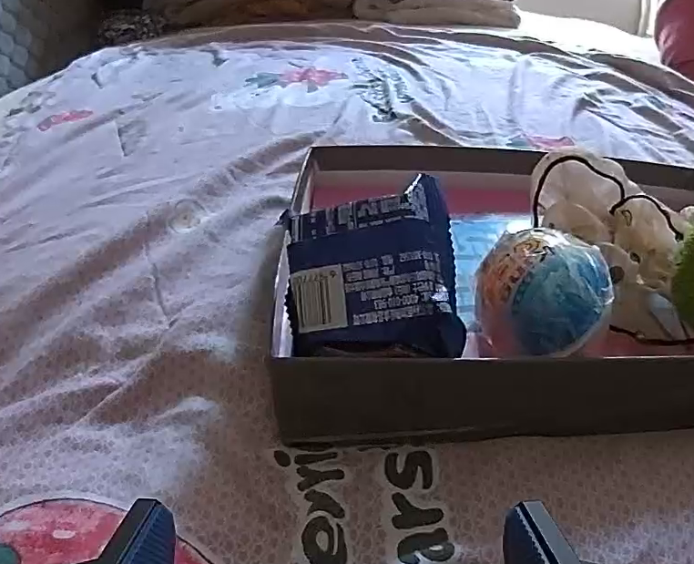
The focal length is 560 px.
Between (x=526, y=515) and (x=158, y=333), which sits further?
(x=158, y=333)

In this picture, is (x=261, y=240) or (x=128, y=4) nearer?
(x=261, y=240)

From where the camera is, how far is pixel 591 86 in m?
0.643

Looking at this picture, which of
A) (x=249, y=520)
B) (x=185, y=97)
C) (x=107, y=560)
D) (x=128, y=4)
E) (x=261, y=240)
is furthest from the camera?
(x=128, y=4)

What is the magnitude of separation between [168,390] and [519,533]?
155 mm

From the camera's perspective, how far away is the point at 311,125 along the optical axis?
18.99 inches

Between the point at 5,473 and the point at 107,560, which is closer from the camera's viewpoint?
the point at 107,560

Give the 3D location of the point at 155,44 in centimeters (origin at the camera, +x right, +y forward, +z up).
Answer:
(-34.5, 92.9, 44.6)

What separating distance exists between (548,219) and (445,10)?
1.074 m

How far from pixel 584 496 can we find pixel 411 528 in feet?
0.196

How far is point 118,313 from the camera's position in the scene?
0.827 ft

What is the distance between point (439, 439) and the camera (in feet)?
0.621

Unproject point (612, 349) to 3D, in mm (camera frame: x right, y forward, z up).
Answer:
(112, 219, -26)

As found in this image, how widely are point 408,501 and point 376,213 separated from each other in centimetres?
9.6

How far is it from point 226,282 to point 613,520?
205 mm

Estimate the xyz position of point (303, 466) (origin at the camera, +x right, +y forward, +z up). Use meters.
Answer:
(-0.015, 0.181, -0.061)

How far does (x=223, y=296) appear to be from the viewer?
26.6 centimetres

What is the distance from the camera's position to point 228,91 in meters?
0.585

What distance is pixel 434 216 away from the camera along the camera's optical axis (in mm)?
196

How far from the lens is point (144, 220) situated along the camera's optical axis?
1.063 feet

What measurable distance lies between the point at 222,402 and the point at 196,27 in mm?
1227

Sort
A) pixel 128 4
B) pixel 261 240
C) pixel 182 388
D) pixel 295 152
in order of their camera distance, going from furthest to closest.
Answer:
pixel 128 4
pixel 295 152
pixel 261 240
pixel 182 388

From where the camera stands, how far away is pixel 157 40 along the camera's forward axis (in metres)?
0.960
